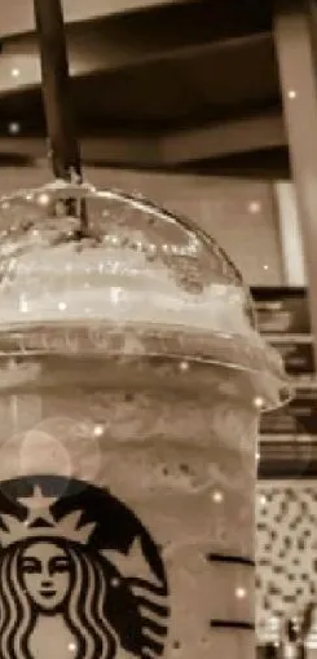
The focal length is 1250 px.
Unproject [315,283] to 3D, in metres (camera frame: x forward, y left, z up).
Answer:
(2.44, -0.31, 0.09)

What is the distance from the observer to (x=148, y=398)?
0.95 m

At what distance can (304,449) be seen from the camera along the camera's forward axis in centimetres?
429

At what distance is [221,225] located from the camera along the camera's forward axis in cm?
464

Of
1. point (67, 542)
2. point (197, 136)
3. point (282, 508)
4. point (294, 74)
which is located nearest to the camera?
point (67, 542)

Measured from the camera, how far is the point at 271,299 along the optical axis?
450 centimetres

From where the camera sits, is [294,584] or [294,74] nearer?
[294,74]

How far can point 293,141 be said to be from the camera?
2.54 metres

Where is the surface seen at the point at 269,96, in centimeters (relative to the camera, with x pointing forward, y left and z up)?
(327, -29, 61)

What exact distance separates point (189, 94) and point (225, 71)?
21cm

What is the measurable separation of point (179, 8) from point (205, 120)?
2.47 ft

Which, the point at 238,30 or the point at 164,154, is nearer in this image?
the point at 238,30

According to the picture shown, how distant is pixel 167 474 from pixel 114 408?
64 millimetres

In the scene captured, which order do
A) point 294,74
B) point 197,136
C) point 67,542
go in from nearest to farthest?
point 67,542 < point 294,74 < point 197,136

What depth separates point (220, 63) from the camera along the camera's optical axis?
9.84 feet

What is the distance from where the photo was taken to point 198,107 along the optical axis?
3.37 m

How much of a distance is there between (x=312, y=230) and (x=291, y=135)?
21 centimetres

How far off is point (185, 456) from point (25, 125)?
246 cm

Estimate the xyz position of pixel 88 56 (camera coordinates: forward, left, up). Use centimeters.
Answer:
(285, 16, 63)

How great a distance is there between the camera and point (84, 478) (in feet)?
3.01

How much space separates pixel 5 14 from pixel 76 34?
0.17m

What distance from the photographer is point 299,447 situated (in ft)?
14.1

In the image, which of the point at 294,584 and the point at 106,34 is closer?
the point at 106,34
